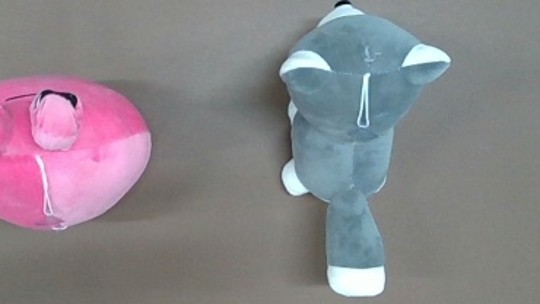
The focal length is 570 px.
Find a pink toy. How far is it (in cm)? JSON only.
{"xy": [44, 151], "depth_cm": 46.6}
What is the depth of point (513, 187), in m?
0.625
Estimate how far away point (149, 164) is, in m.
0.625
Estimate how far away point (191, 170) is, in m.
0.624
